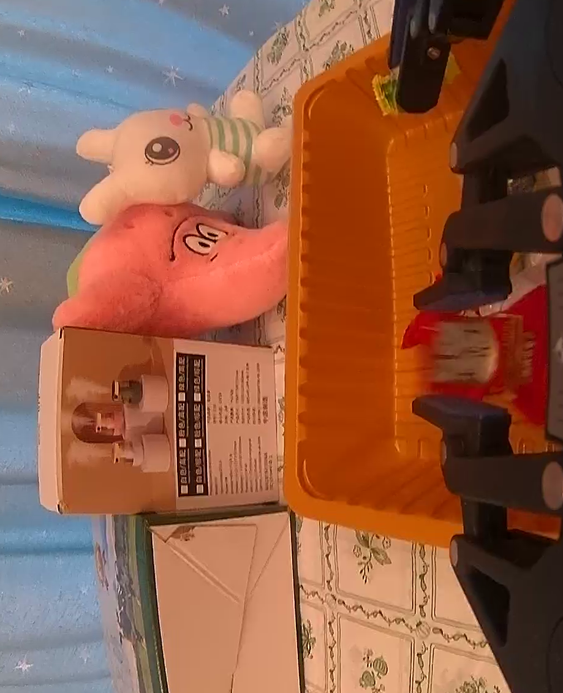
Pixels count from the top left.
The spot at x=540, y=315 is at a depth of 13.2 centimeters.
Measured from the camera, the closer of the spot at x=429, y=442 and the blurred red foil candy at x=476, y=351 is the blurred red foil candy at x=476, y=351.
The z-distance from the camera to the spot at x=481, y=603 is 7.4 centimeters.
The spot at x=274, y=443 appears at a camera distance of 38.2 centimeters.
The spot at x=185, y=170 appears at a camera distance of 35.8 centimeters.
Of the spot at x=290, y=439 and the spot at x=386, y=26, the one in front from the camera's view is the spot at x=290, y=439.
